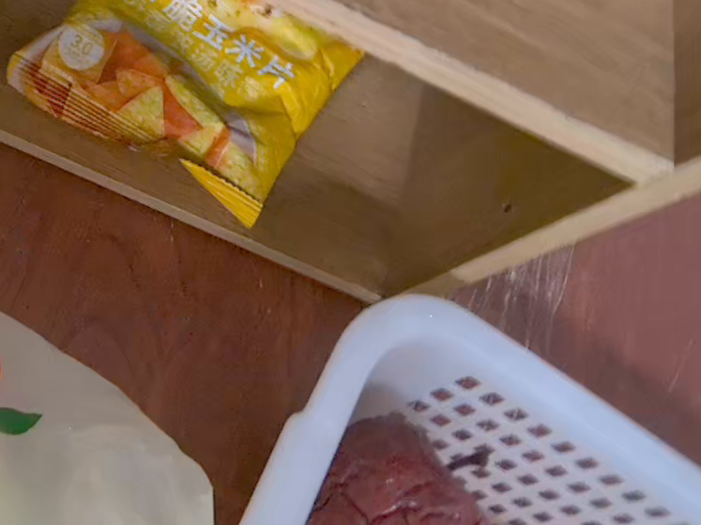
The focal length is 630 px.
For this image, determine the depth of the point at (514, 405).
A: 10.0 inches
B: 14.3 inches
C: 7.0 inches
D: 20.4 inches
A

The point at (22, 195) is it farther from camera than the point at (343, 90)?
A: No
B: Yes
A

For the log: distance between the point at (22, 195) and the point at (398, 418)?
A: 0.9 inches
B: 1.9 inches
C: 3.7 inches
D: 7.5 inches
D

What's the distance from my viewpoint to the point at (398, 418)?
A: 53.6 inches
B: 30.5 inches
C: 9.8 inches
D: 17.3 inches
C

Estimate how far from the lens the point at (61, 130) is.
A: 3.4 inches
B: 10.7 inches
C: 18.9 inches
D: 6.1 inches
B

How far into the scene is the point at (472, 418), counting from the camera?
A: 10.6 inches
B: 3.8 inches
C: 6.3 inches
A

